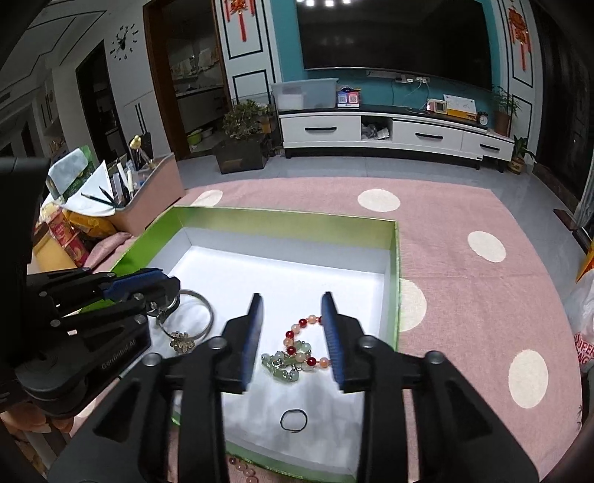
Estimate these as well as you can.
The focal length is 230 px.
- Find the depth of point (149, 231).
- 24.4 centimeters
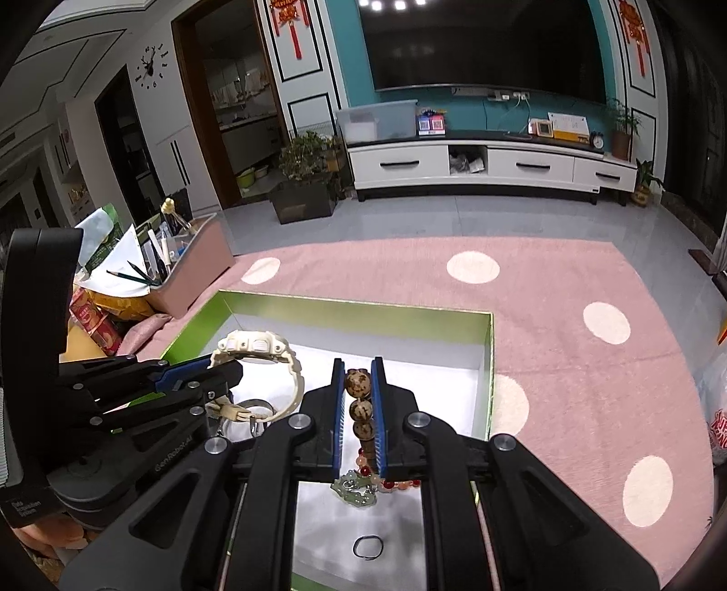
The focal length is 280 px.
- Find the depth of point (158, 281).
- 37.8 centimeters
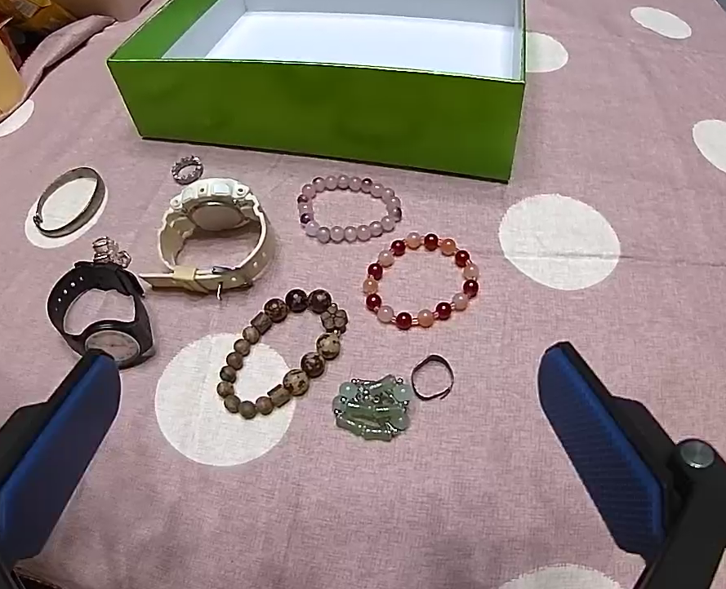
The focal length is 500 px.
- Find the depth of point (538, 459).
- 21.0 centimeters
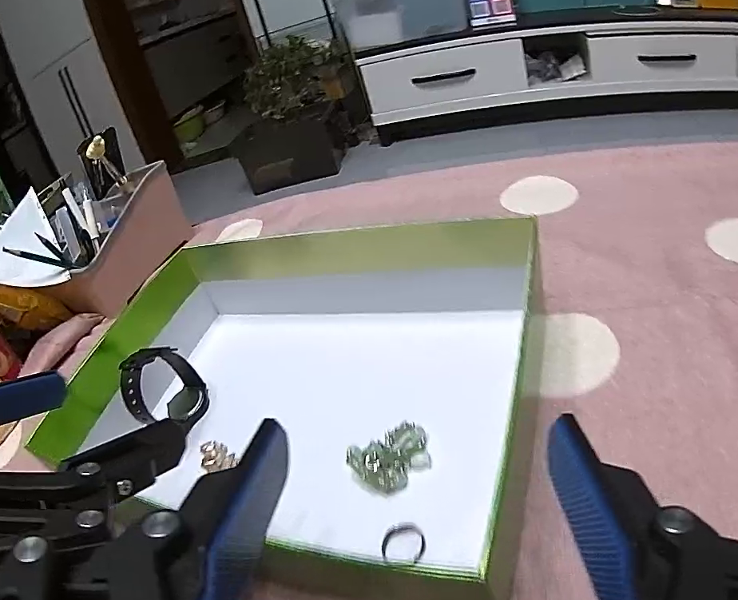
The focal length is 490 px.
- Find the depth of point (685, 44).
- 131.5 centimeters
